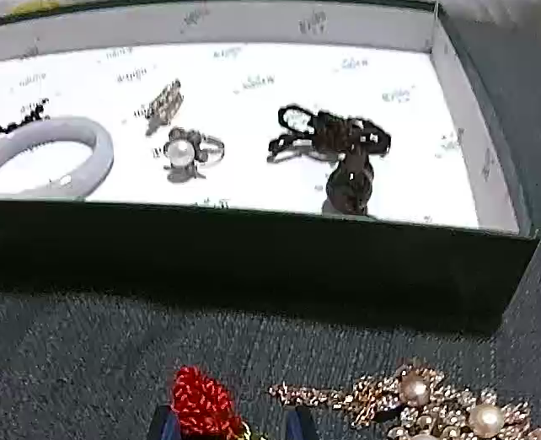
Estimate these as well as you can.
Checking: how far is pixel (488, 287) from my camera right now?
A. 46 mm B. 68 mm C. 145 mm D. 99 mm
C
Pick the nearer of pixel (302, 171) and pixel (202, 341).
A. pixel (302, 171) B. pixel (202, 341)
B
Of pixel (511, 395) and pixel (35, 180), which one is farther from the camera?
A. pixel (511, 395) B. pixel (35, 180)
B
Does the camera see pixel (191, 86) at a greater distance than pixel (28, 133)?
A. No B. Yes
B
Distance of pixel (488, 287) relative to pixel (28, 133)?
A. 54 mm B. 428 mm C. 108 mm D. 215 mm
D
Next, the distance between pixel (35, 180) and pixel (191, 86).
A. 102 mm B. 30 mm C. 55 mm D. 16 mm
A
